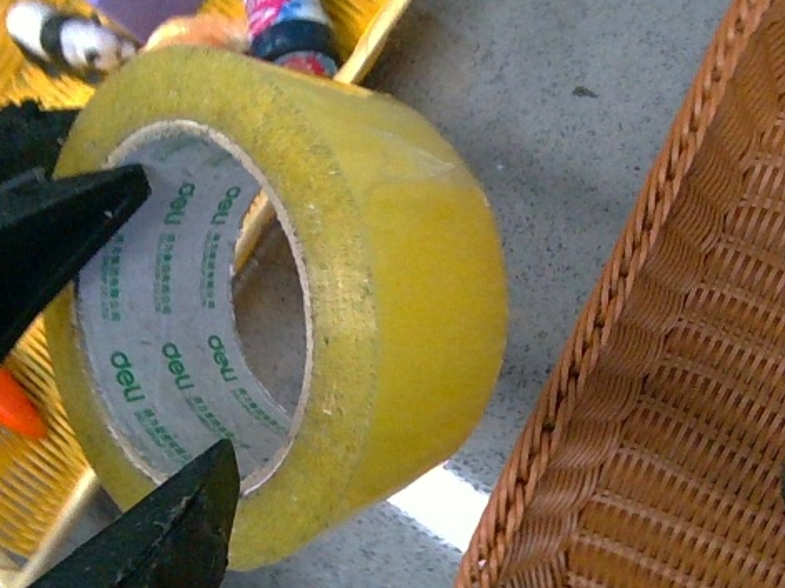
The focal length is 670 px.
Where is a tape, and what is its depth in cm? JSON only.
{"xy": [384, 217], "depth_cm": 12.0}
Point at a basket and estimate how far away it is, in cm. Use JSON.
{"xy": [784, 294], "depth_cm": 30.7}
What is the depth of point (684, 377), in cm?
31.0
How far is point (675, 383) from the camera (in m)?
0.31
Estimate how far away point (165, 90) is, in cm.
13.3
